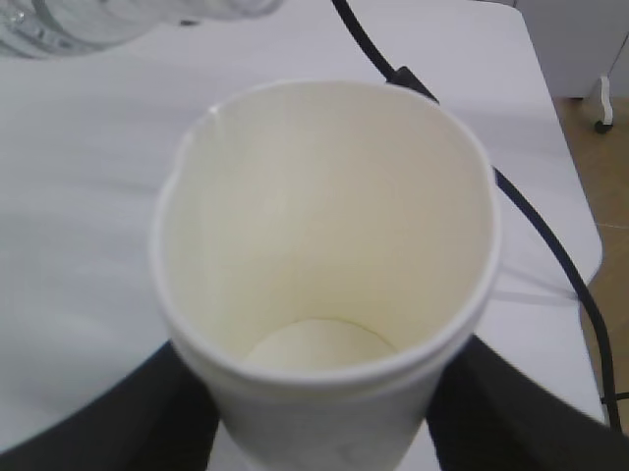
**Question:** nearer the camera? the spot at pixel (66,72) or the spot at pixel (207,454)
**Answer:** The spot at pixel (207,454) is nearer the lens.

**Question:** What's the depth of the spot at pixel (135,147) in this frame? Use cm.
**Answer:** About 33.1 centimeters.

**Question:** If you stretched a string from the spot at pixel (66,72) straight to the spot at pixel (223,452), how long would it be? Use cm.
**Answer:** The distance is about 34.5 centimeters.

